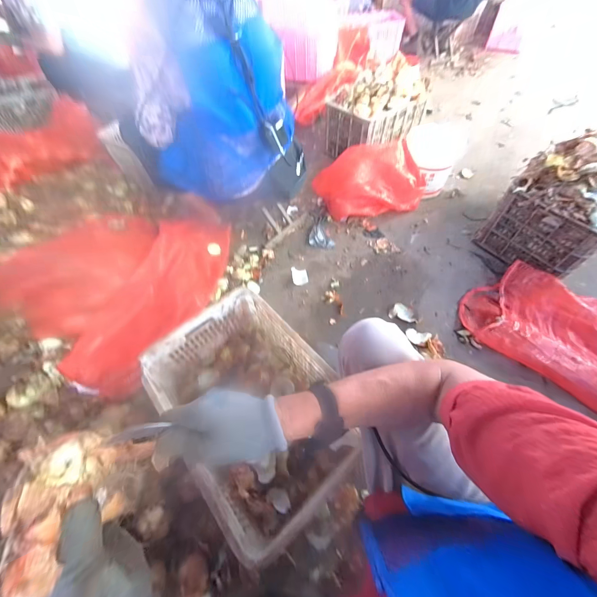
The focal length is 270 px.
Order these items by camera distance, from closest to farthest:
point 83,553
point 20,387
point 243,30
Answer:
point 83,553
point 243,30
point 20,387

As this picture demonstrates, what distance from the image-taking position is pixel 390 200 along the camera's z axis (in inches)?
46.33

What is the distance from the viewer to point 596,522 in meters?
0.155

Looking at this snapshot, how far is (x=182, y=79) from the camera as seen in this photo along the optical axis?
0.716 metres

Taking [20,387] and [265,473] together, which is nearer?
[265,473]

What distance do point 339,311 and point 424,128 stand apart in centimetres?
134.3

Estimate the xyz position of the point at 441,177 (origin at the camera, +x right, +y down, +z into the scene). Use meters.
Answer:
(0.693, -0.584, 1.294)

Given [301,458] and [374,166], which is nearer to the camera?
[301,458]

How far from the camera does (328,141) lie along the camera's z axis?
1500mm

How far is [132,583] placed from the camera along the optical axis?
0.836 ft

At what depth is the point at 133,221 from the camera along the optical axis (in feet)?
3.588

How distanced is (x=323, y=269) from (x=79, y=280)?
83.2 centimetres

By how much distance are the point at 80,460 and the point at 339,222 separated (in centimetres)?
118.3

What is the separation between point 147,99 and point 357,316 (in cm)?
94.0

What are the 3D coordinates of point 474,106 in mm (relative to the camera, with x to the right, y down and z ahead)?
(1202, -1310, 1826)

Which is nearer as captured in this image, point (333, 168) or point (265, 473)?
point (265, 473)

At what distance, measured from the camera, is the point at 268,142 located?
0.871 m

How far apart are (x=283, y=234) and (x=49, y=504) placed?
1112 mm

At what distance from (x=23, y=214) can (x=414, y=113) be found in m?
1.895

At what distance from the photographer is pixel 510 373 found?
882mm

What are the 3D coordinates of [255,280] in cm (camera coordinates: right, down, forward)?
(-17.6, -7.5, 108.8)

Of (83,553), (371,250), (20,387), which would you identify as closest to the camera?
(83,553)

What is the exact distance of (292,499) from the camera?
629mm
